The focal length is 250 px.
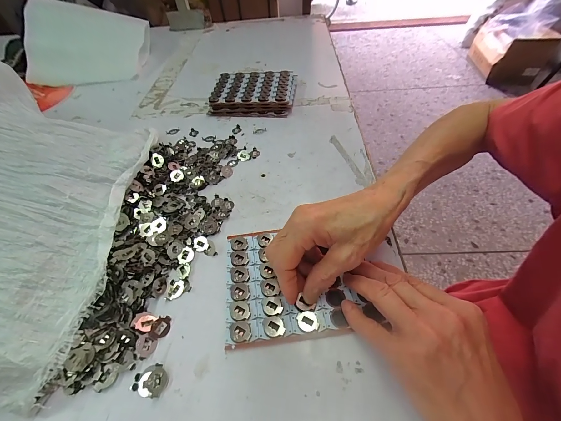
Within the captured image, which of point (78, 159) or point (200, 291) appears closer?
point (200, 291)

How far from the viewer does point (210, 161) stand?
37.3cm

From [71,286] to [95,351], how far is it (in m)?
0.064

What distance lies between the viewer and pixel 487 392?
0.509 feet

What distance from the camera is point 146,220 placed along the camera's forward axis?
0.301m

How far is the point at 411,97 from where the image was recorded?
1991 mm

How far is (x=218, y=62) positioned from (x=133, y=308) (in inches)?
33.74

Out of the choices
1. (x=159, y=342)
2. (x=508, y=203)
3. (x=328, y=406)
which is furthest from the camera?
(x=508, y=203)

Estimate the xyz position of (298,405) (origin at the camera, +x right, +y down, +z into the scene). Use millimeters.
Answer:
(13, 146, 188)

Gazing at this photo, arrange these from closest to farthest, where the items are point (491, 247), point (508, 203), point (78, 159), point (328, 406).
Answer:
point (328, 406) < point (78, 159) < point (491, 247) < point (508, 203)

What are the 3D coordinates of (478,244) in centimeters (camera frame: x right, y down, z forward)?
(90.1, 15.4, 113.5)

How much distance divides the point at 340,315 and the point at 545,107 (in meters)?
0.251

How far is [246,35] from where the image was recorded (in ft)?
2.678

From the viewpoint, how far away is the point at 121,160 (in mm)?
317

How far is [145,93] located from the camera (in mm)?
543

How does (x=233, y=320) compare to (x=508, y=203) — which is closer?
(x=233, y=320)

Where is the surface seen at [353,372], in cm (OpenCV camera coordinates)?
(5.8, 12.8, 19.8)

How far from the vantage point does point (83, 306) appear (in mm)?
219

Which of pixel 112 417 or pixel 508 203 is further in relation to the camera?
pixel 508 203

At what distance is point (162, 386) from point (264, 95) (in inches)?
16.61

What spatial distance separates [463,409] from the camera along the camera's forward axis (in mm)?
152

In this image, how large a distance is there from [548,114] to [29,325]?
46.5 centimetres

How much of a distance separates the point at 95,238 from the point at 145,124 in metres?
0.292
